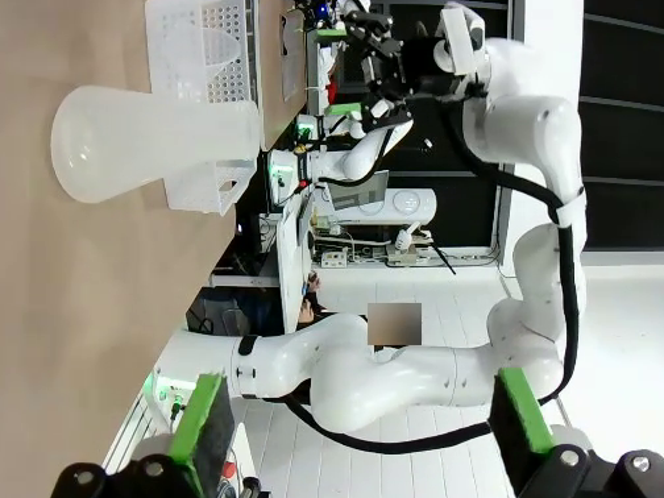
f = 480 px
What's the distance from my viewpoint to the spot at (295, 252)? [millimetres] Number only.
2219
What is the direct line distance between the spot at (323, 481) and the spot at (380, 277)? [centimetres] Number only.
254.9
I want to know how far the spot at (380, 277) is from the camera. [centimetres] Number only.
499.1
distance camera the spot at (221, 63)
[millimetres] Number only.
685
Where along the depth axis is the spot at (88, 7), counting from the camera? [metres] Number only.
0.364
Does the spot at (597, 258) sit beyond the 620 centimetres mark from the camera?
No
